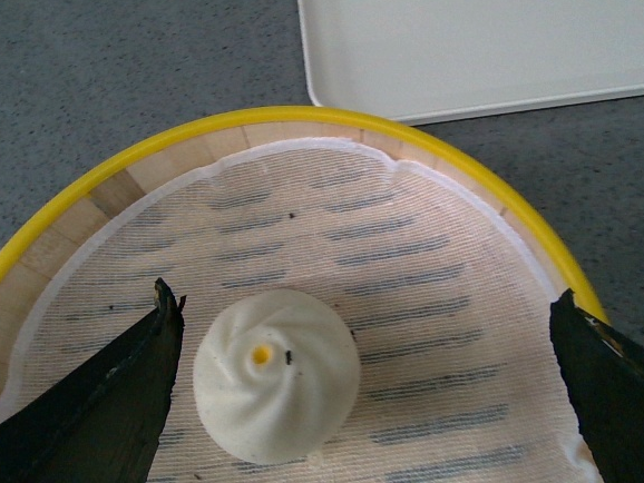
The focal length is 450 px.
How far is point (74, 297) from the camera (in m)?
0.18
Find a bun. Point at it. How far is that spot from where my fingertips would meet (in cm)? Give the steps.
Where the fingertips would meet: at (360, 316), depth ≈ 10.2 cm
Bun: at (276, 377), depth ≈ 13.3 cm
Ahead = object depth − fingertip depth = 13.3 − 10.2 = 3.1 cm
Right of the fingertips ≈ -2.2 cm
Down from the fingertips ≈ 2.5 cm
Straight-line distance = √(ahead² + right² + down²) = √(3.1² + (-2.2)² + 2.5²) = 4.5 cm
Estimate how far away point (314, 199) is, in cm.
20.2
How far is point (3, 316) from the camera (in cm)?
16.0
